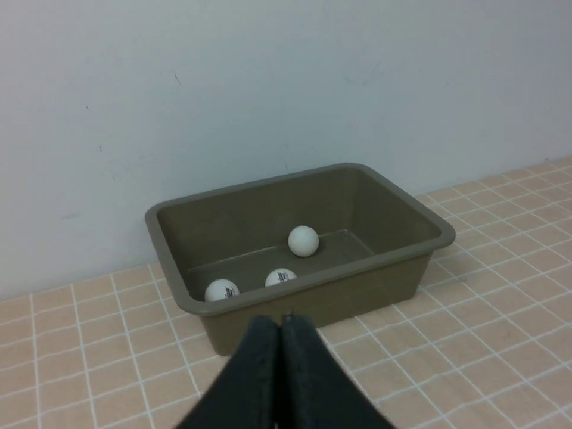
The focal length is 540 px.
1. how far is the spot at (421, 341) from the spot at (172, 44) in real life
Roughly 42.3 cm.
2. depth check: the spot at (474, 409) vs the spot at (540, 237), which is farther
The spot at (540, 237).
3. If I'm looking through this camera, how far away is the spot at (296, 26)?
Roughly 64.5 cm.
